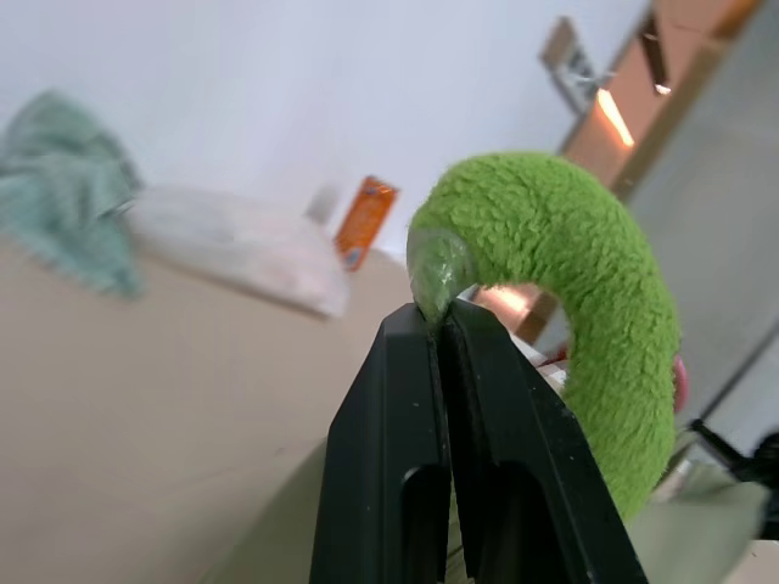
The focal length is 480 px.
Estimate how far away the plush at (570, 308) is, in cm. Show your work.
Real span ≈ 6.6 cm
Opposite edges: (442, 178), (673, 413)
Apparent span = √((673 - 442)² + (413 - 178)²) = 330 px
Depth = focal length × real span / apparent span = 480 × 6.6 / 330 = 9.6 cm
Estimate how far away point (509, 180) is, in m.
0.095
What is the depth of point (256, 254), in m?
0.500
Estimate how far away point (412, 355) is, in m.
0.071
